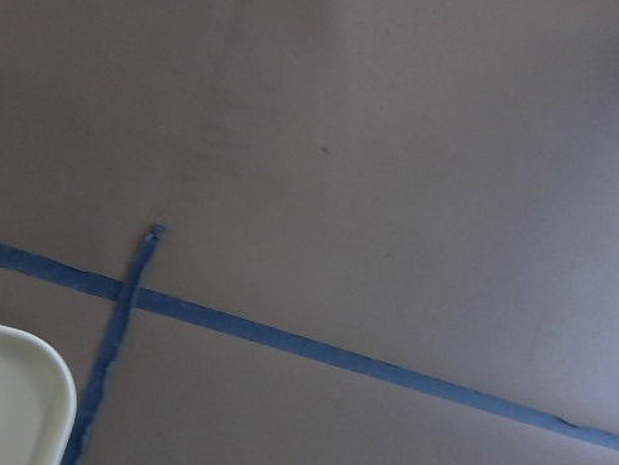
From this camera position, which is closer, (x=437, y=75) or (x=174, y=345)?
(x=174, y=345)

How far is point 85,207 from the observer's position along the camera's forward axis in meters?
0.273

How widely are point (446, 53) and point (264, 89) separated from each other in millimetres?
135

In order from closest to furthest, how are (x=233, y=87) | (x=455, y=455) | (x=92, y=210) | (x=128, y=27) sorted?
(x=92, y=210)
(x=128, y=27)
(x=233, y=87)
(x=455, y=455)

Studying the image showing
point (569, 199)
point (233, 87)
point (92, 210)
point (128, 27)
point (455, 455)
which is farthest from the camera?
point (569, 199)

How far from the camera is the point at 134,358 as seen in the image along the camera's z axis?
0.892 ft

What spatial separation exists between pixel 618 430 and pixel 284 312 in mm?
261

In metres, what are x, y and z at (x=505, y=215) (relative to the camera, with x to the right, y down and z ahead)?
(0.128, -0.011, 0.391)

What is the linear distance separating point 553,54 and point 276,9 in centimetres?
21.9

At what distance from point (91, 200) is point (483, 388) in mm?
251

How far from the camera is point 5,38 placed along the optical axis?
270 millimetres

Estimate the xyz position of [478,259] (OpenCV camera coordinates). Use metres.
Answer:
(0.106, 0.017, 0.374)

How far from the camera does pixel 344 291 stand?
32.8cm

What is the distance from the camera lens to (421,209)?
1.184 feet

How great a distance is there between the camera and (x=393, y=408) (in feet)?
1.083

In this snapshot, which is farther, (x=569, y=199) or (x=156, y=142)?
(x=569, y=199)

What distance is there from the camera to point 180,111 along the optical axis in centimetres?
30.2

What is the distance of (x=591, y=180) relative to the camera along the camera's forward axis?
0.433 meters

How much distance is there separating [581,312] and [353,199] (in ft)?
0.623

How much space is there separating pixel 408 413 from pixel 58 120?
24.1 cm

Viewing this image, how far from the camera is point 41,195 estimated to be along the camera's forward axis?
0.266 meters

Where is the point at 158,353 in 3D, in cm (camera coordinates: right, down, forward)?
(-7.2, 5.8, 27.7)

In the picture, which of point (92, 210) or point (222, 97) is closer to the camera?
point (92, 210)
